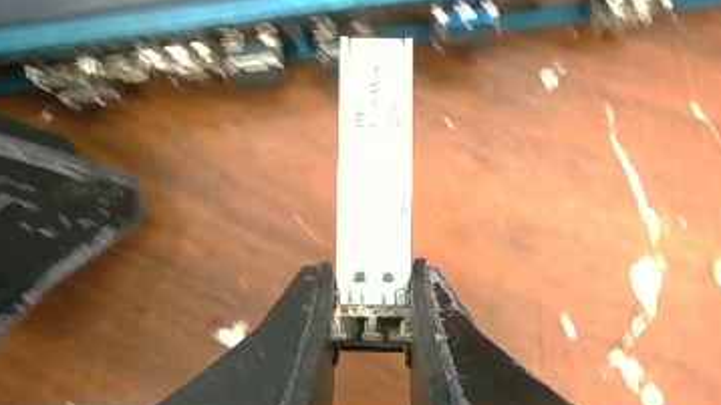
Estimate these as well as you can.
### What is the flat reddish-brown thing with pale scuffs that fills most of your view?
A worn wooden surface

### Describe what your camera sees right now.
Two dark gripper fingers are holding a narrow, bright silvery-white piece with a connector-like end, above a worn reddish-brown surface with pale marks. Along the top is a blurry blue edge with small metallic parts, and a dark object with a rounded corner sits at the left.

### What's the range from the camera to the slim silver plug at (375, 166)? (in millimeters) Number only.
139

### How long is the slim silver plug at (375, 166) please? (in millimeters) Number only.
55

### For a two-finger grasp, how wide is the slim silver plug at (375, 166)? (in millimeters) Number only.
13

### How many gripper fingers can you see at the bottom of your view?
There are two gripper fingers.

